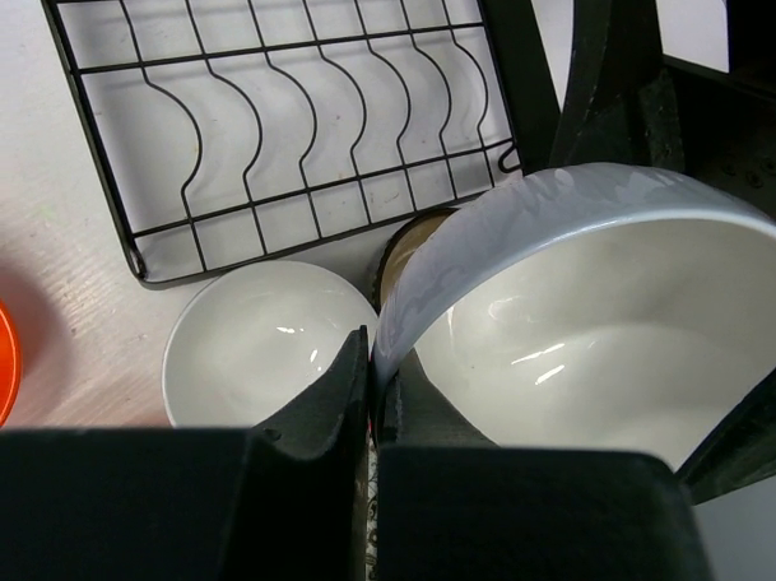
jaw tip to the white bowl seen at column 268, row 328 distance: 190 mm
